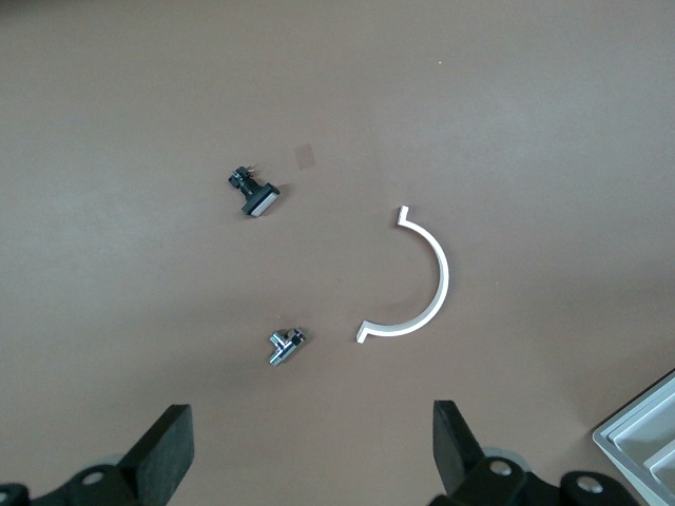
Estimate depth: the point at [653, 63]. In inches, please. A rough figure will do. 21 inches.
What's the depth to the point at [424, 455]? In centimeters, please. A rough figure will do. The point at [424, 455] sits about 59 centimeters away.
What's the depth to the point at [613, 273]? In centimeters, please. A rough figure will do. Close to 56 centimeters.
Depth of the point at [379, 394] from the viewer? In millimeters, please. The point at [379, 394] sits about 583 millimeters away.
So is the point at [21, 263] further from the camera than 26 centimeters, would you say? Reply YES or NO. YES.
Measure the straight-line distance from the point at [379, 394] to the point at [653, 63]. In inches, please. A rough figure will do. I get 22 inches.
